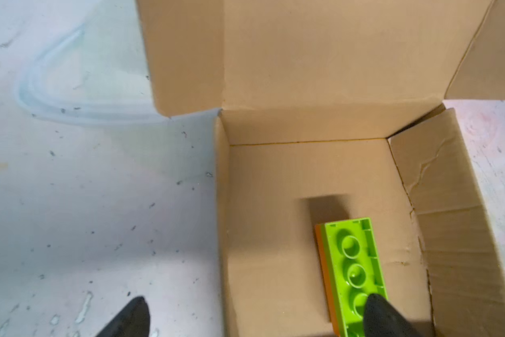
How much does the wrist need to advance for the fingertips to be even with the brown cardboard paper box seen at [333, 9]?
7.8 cm
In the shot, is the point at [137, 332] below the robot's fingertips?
yes
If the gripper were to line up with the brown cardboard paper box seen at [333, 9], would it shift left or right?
right
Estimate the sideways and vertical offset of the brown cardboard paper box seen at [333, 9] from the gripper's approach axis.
3.9 cm to the right; 8.6 cm up
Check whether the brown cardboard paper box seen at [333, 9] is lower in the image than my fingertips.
no
